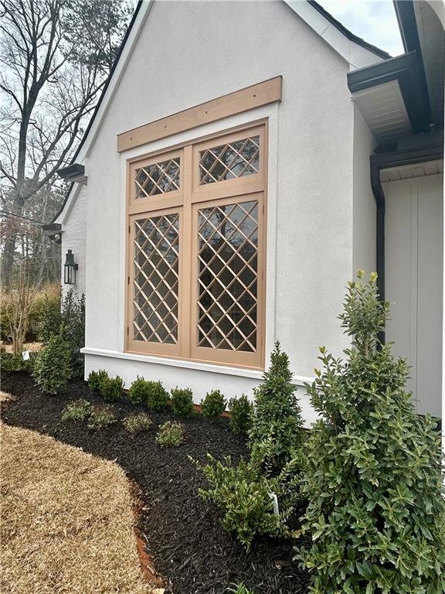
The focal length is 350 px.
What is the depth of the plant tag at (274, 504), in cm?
243.6
